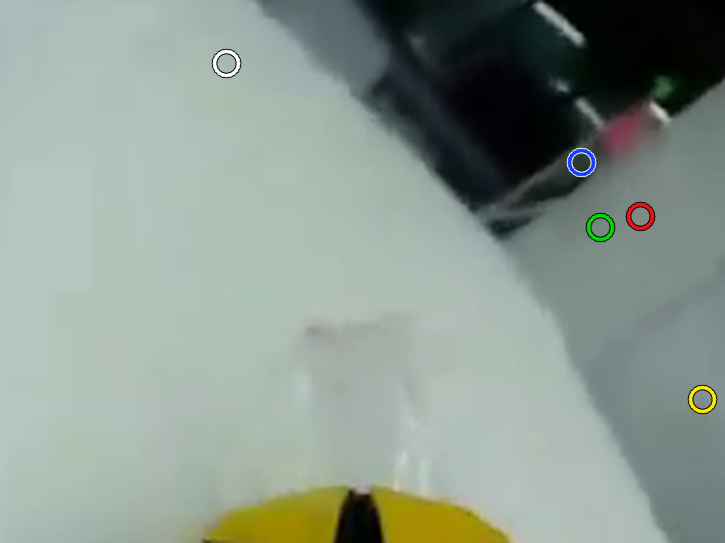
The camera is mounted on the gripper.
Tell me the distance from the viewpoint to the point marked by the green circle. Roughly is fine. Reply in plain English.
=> Somewhere near 305 cm.
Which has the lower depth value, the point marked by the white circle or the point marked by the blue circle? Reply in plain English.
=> Going with the point marked by the white circle.
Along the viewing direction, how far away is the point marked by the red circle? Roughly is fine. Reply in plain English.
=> About 294 cm from the camera.
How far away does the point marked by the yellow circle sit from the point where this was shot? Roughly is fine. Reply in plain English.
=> It's roughly 261 cm from the lens.
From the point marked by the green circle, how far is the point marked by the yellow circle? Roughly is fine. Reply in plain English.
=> I get 115 cm.
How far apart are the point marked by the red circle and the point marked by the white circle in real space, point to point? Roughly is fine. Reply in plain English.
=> Roughly 310 cm.
